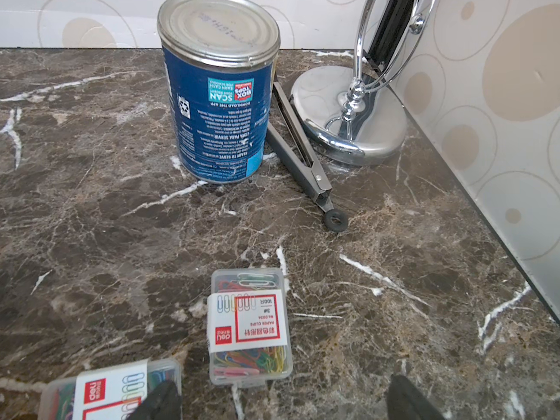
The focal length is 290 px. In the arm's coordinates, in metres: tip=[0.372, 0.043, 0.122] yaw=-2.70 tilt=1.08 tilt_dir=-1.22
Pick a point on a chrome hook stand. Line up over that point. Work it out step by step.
Chrome hook stand: pixel (352, 116)
Spot straight below the gripper: (257, 419)
Offset right in the picture ≈ 0.089 m
Offset up in the picture ≈ 0.274 m
Picture right, in the arm's axes = (cos(yaw), sin(yaw)) = (cos(-2.70), sin(-2.70)) = (-0.904, -0.427)
Picture up, in the arm's axes = (-sin(yaw), cos(yaw)) = (0.427, -0.904)
Move = offset right × picture right + offset up × picture up = 0.089 × (-0.904, -0.427) + 0.274 × (0.427, -0.904) = (0.037, -0.286) m
Goal = tip + move = (0.372, 0.043) + (0.037, -0.286) = (0.409, -0.243) m
Length of the move = √(0.037² + (-0.286)²) = 0.288 m
Lined up to begin with (within 0.02 m)? 0.288 ≥ 0.02, so no
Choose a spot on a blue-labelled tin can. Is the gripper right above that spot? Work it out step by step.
Blue-labelled tin can: pixel (217, 31)
Spot straight below the gripper: (257, 419)
Offset right in the picture ≈ -0.049 m
Offset up in the picture ≈ 0.202 m
Picture right, in the arm's axes = (cos(yaw), sin(yaw)) = (cos(-2.70), sin(-2.70)) = (-0.904, -0.427)
Picture up, in the arm's axes = (-sin(yaw), cos(yaw)) = (0.427, -0.904)
Move = offset right × picture right + offset up × picture up = -0.049 × (-0.904, -0.427) + 0.202 × (0.427, -0.904) = (0.131, -0.162) m
Goal = tip + move = (0.372, 0.043) + (0.131, -0.162) = (0.503, -0.119) m
Length of the move = √(0.131² + (-0.162)²) = 0.208 m
Lined up (within 0.02 m)? 0.208 ≥ 0.02, so no
